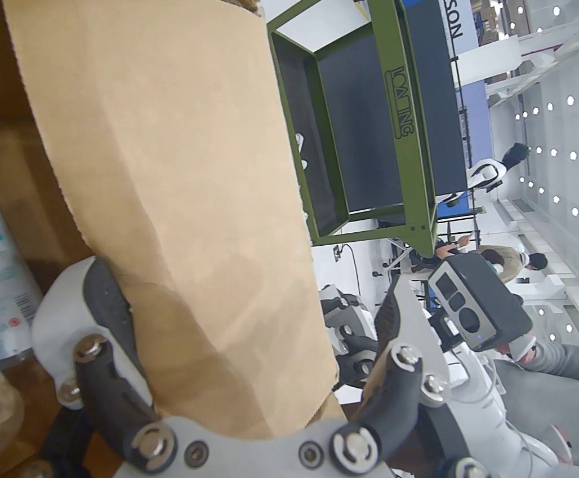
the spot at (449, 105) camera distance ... 111.9 centimetres.
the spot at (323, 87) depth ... 111.6 centimetres.
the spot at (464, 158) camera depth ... 114.7 centimetres.
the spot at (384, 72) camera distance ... 70.1 centimetres.
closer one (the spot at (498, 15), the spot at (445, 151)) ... The spot at (445, 151).
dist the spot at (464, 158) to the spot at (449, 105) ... 21.3 centimetres.
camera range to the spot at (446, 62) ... 109.1 centimetres.
